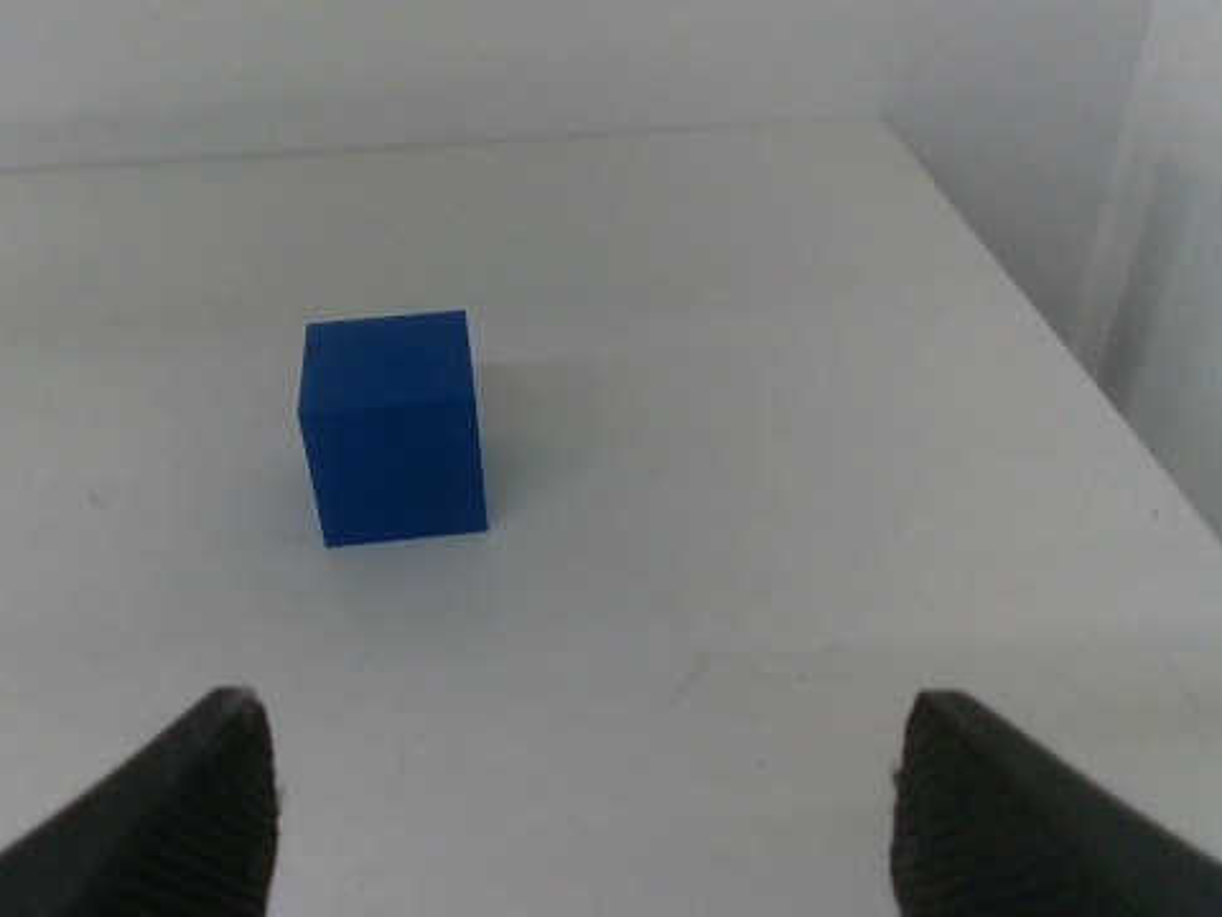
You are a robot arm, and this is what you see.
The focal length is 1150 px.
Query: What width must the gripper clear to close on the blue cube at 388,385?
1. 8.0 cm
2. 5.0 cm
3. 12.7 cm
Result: 2
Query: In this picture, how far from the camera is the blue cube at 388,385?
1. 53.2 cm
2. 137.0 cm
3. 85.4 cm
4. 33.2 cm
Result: 4
